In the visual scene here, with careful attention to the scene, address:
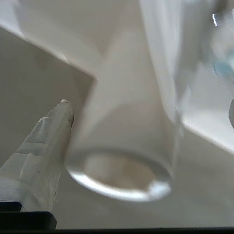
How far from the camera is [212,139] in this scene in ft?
0.775

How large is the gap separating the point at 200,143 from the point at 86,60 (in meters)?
0.149

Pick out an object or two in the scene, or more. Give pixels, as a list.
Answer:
- small white tape roll (119, 175)

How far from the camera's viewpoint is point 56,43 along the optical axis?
0.192 m

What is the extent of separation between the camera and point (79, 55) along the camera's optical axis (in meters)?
0.196

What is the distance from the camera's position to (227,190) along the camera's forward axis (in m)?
0.213

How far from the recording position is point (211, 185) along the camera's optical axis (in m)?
0.210

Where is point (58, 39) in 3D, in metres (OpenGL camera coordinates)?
(-0.051, 0.068, -0.191)

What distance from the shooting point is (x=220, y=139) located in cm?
23.6

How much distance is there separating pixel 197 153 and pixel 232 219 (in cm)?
7.4

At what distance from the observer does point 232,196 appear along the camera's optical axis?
0.213m

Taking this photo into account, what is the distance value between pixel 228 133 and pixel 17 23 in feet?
0.786

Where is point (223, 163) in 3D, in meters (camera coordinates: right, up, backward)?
(0.120, -0.052, -0.228)

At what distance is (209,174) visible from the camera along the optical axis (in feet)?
0.705
